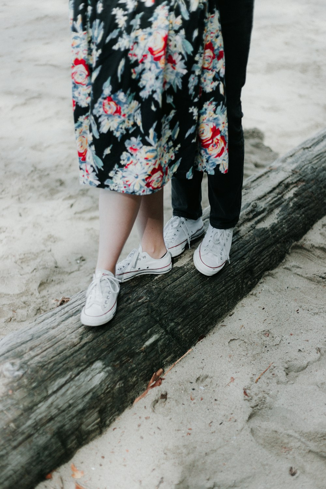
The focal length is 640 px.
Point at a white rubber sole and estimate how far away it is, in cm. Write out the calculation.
Position in the image: (143, 272)
Edge pixels: (116, 277), (171, 267)
Size in the image = √((171 - 116)² + (277 - 267)²) = 56 px
Physical size ≈ 23.5 cm
Distance from the camera = focal length × physical size / size in the image = 640 × 23.5 / 56 = 268.6 cm
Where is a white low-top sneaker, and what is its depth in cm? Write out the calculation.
Position in the image: (100, 299)
Edge pixels: (93, 325), (109, 271)
Size in the image = √((109 - 93)² + (325 - 271)²) = 56 px
Physical size ≈ 21.5 cm
Distance from the camera = focal length × physical size / size in the image = 640 × 21.5 / 56 = 245.7 cm
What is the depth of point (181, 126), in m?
2.29
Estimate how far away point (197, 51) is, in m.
2.18
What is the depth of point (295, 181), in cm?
335.2
